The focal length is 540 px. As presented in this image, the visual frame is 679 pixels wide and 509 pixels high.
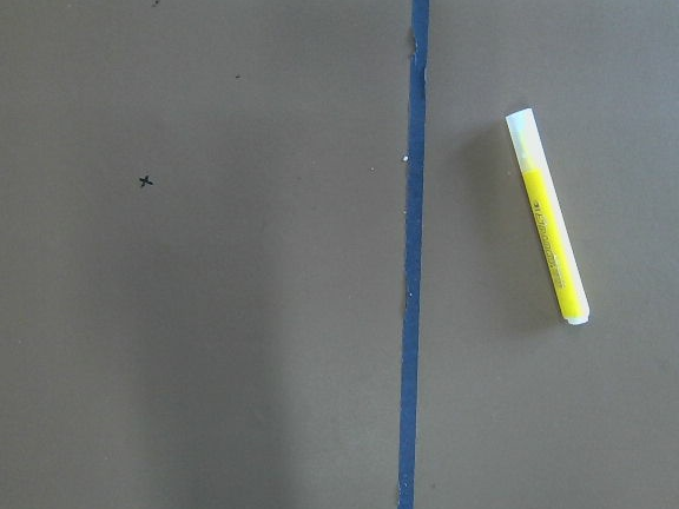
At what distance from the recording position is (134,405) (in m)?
0.34

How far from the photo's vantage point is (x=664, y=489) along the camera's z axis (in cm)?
34.3

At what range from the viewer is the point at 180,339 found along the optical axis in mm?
339

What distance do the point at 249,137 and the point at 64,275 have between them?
14.3 centimetres

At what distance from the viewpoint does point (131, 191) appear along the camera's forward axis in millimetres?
334

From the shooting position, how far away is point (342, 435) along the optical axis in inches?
13.48

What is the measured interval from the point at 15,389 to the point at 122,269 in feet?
0.34

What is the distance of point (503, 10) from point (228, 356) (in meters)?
0.27

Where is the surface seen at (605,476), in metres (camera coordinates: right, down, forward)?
(0.169, 0.141, 0.343)

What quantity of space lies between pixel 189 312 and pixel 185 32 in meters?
0.17

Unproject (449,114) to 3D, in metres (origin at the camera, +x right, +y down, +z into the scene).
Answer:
(0.066, -0.084, 0.330)

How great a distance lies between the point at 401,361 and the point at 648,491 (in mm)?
180

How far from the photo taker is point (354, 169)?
1.089ft

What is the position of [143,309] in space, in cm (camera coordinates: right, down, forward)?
(-12.2, 3.4, 33.8)

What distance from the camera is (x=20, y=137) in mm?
332

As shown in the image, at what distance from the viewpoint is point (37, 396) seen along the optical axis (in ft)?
1.12

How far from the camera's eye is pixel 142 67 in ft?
1.08

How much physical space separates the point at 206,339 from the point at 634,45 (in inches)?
12.42
